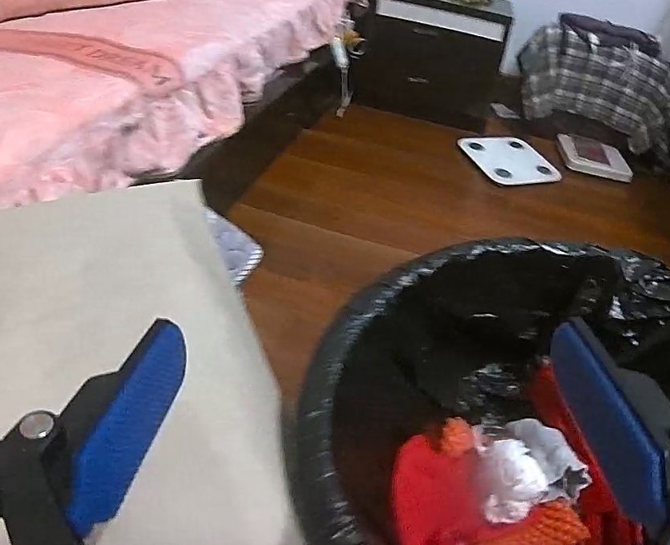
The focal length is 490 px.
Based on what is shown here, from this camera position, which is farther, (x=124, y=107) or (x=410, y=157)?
(x=410, y=157)

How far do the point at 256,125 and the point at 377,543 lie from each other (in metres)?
1.118

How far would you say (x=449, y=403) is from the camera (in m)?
0.400

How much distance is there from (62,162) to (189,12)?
0.668 meters

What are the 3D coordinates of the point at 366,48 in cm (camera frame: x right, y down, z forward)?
(11.1, -81.8, 167.3)

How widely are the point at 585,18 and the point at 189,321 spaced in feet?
6.386

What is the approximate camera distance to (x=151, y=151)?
837mm

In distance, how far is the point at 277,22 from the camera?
3.944 feet

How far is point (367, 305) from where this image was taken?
1.058ft

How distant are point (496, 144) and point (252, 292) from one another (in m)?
1.099

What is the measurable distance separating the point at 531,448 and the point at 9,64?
1.044 meters

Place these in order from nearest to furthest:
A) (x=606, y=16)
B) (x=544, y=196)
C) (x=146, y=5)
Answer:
(x=146, y=5) < (x=544, y=196) < (x=606, y=16)

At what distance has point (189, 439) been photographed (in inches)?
9.91

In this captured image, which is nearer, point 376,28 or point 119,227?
point 119,227

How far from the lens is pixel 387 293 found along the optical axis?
33.2cm

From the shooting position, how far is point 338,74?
1.657 meters

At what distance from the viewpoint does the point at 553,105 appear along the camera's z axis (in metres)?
1.660

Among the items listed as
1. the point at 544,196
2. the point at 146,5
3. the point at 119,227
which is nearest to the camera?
the point at 119,227

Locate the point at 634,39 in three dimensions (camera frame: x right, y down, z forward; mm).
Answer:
(1140, -850, 1460)

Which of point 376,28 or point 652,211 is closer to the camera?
point 652,211

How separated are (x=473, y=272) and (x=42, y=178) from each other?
0.594 meters

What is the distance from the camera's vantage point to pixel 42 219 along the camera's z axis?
1.218ft

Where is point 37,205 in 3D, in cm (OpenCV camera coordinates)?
(-27.0, -5.0, 38.4)
